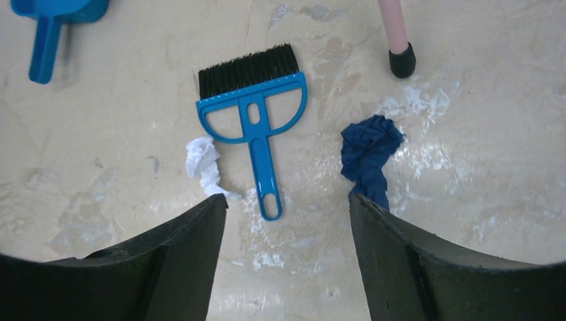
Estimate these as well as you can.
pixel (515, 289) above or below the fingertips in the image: below
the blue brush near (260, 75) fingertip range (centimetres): 16.4
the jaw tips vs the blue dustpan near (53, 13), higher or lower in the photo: lower
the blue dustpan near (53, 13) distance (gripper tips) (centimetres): 34.7
